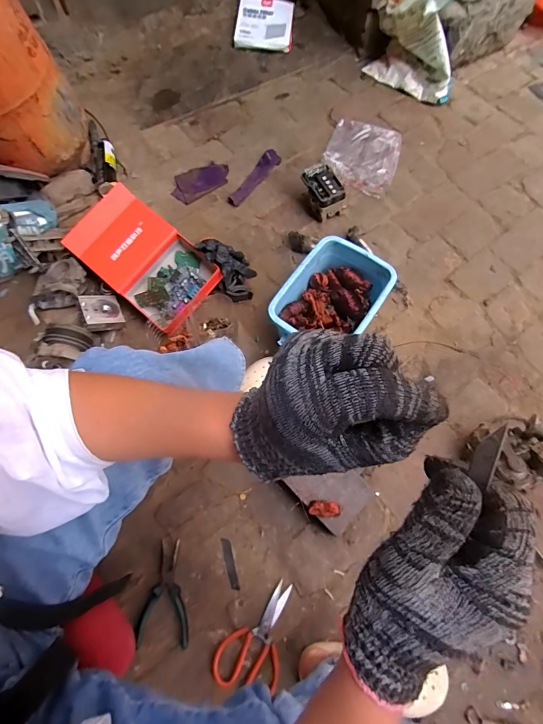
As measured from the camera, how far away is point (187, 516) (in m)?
0.764

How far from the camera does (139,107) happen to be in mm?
1212

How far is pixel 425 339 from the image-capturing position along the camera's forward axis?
0.930m

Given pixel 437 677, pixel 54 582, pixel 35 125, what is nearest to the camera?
pixel 54 582

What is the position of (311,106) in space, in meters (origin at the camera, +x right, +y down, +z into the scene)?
(0.129, -0.814, 1.181)

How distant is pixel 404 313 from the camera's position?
944 mm

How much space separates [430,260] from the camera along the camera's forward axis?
3.242 ft

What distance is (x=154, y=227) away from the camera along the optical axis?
2.963ft

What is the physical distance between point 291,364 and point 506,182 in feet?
3.940

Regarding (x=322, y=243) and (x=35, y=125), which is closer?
(x=322, y=243)

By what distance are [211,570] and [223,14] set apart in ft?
5.466

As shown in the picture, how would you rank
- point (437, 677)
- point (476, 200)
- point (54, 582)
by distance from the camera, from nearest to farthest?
point (54, 582) < point (437, 677) < point (476, 200)

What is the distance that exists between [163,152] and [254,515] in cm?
107.6

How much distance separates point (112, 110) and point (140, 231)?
24.38 inches

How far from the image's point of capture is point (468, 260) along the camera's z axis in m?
0.977

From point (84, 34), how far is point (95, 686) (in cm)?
167.3

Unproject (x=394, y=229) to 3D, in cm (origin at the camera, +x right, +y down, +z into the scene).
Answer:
(34.0, -36.5, 102.2)

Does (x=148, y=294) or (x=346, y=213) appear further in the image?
(x=346, y=213)

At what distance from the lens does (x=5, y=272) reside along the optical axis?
95.9cm

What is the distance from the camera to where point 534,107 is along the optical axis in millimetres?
1152

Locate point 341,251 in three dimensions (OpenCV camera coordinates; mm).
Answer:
(159, -250, 838)

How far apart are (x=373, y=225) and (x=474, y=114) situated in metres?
0.546
